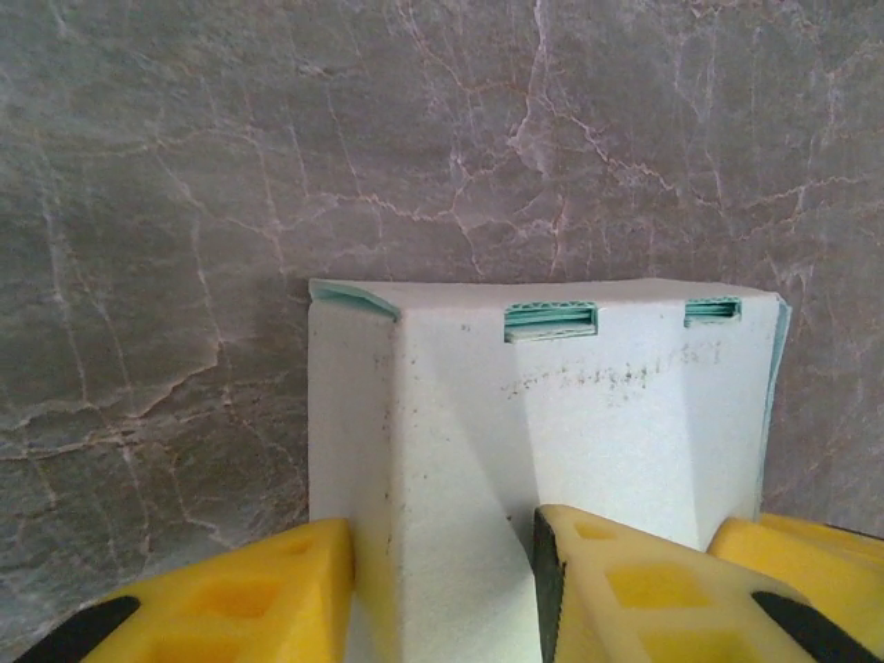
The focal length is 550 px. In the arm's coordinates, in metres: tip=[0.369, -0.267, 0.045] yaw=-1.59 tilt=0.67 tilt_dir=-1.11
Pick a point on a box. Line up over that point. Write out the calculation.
Box: at (554, 415)
Where the gripper would land: (442, 533)
Error right in the image ~ 0.017 m
Error up in the image ~ 0.021 m
Image right, in the arm's axes = (cos(yaw), sin(yaw)) = (cos(-1.59), sin(-1.59)) = (-0.019, -1.000)
Image up, in the arm's axes = (-sin(yaw), cos(yaw)) = (1.000, -0.019)
Move = error right * image right + error up * image up = 0.017 * (-0.019, -1.000) + 0.021 * (1.000, -0.019) = (0.021, -0.017) m
New position = tip + move = (0.369, -0.267) + (0.021, -0.017) = (0.390, -0.284) m
Distance to move = sqrt(0.021**2 + (-0.017)**2) = 0.027 m
Already lined up (within 0.02 m)? 0.027 >= 0.02, so no
